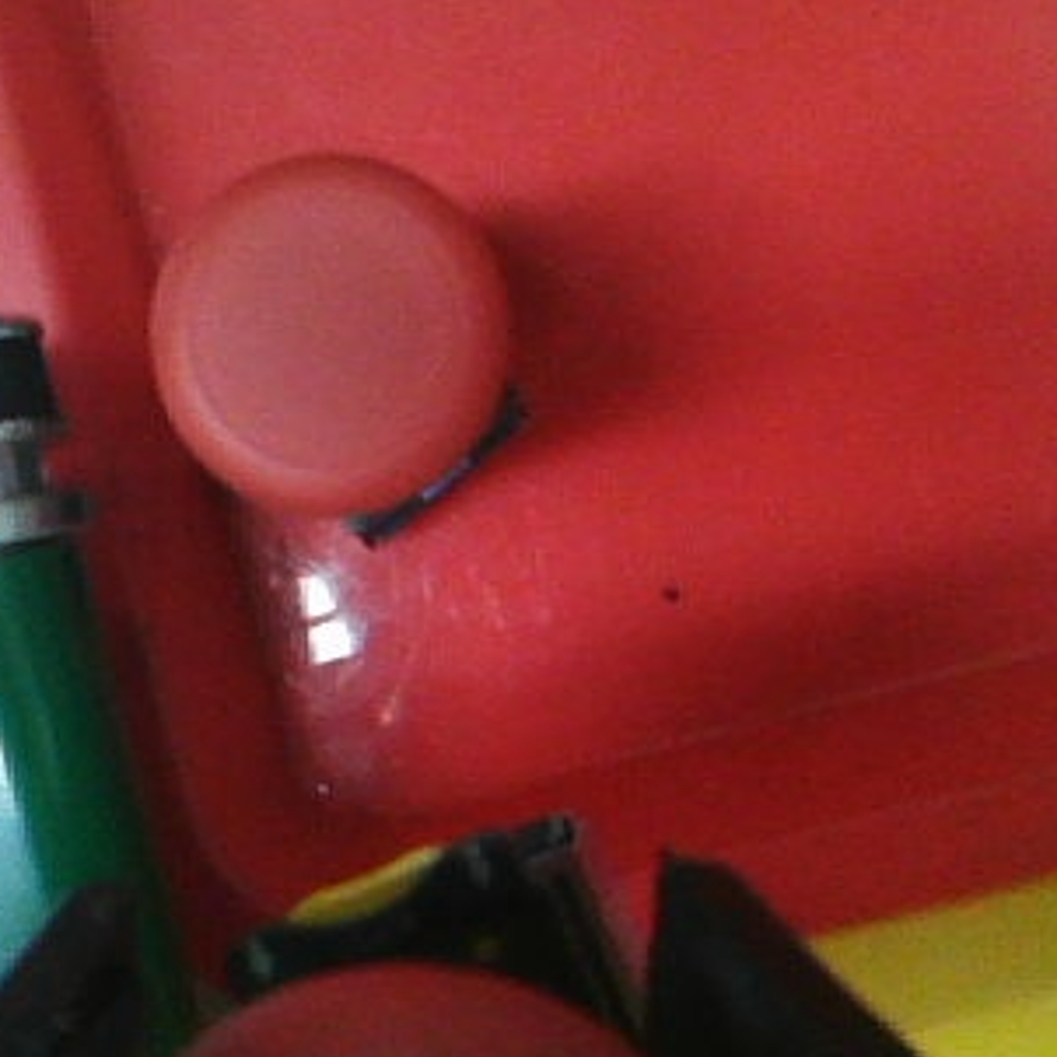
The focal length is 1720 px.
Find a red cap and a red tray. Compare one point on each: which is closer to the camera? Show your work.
Red cap: at (330, 309), depth ~ 18.1 cm
Red tray: at (981, 145), depth ~ 25.4 cm
Comparison: 18.1 < 25.4
Answer: red cap
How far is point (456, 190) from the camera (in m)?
0.26
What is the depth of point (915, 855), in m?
0.23
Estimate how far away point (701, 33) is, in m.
0.26
